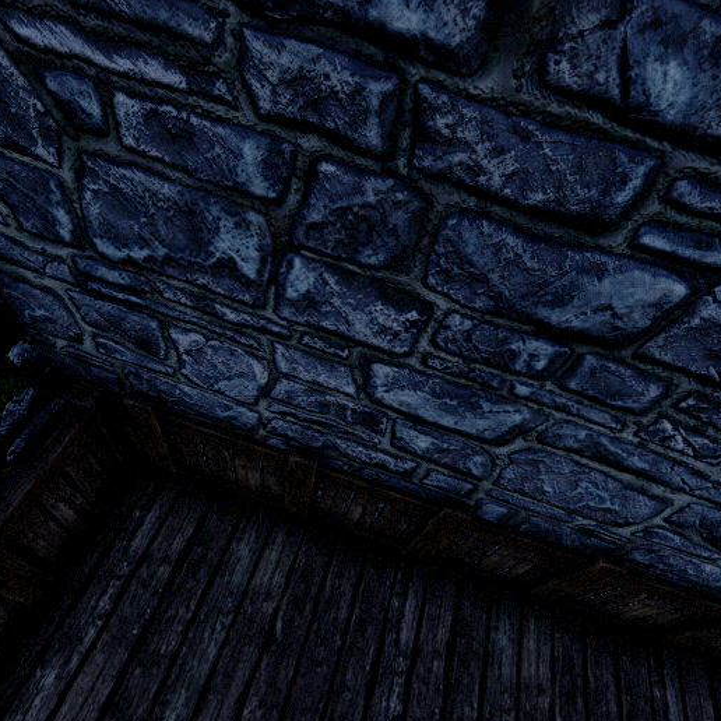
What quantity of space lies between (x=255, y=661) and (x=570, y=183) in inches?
127

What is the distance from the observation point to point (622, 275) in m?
1.26

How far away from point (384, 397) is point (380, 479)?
2.75ft

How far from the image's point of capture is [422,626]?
3.16 meters

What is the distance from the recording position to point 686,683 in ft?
10.5

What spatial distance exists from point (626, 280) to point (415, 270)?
24.3 inches

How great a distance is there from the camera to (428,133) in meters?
1.13

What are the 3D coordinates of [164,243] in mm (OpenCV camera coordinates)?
(-726, -432, 1690)

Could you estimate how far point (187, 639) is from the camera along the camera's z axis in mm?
2906

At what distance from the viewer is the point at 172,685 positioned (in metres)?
2.75

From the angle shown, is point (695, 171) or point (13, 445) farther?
point (13, 445)

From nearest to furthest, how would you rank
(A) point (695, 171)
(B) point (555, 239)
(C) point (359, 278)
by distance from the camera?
(A) point (695, 171) < (B) point (555, 239) < (C) point (359, 278)

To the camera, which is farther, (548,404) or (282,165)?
(548,404)

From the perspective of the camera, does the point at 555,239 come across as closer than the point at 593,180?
No

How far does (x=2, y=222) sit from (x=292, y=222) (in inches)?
51.4

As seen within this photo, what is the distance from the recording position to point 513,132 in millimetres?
1068

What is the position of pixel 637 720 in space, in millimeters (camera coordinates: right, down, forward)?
(1937, 2509, 3019)

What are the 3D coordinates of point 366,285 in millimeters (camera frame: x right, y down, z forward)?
(24, -260, 1559)

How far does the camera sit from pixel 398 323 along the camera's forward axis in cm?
165

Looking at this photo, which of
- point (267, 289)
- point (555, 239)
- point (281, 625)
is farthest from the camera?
point (281, 625)

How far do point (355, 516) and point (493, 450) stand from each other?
145 cm

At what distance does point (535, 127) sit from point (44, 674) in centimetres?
372

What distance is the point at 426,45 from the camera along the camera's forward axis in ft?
3.26
